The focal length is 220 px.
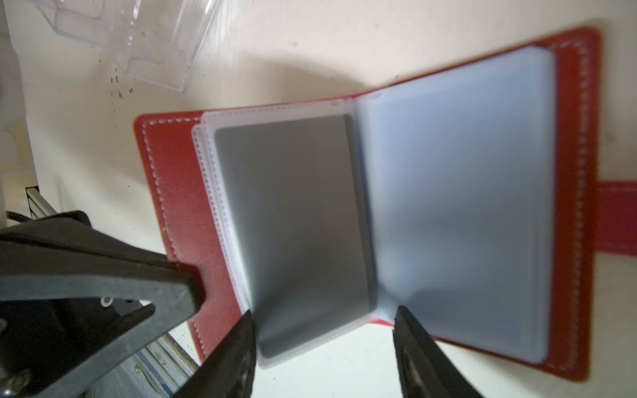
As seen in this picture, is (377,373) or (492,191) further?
(377,373)

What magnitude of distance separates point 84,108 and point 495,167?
0.35m

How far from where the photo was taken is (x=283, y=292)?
8.8 cm

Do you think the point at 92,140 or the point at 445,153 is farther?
the point at 92,140

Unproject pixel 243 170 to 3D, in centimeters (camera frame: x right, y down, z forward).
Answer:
(-2.9, -0.8, 7.9)

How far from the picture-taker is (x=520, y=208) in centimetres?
7.7

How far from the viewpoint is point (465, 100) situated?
77 millimetres

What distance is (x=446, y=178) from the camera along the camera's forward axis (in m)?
0.09

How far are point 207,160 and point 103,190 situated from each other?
26.0cm

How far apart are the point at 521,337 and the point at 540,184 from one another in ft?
0.18

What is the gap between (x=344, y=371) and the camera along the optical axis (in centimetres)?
12.6

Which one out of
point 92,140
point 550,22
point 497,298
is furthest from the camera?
point 92,140

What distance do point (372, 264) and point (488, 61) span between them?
8.4 centimetres

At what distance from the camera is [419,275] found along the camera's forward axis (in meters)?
0.10

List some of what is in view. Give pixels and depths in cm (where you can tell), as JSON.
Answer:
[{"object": "facing sleeve", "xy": [466, 206], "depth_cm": 8.4}, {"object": "clear sleeve", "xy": [293, 224]}]

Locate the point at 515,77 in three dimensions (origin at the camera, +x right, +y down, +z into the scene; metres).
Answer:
(0.060, -0.035, 0.070)

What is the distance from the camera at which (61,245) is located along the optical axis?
0.310ft

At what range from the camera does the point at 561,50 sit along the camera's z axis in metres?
0.06
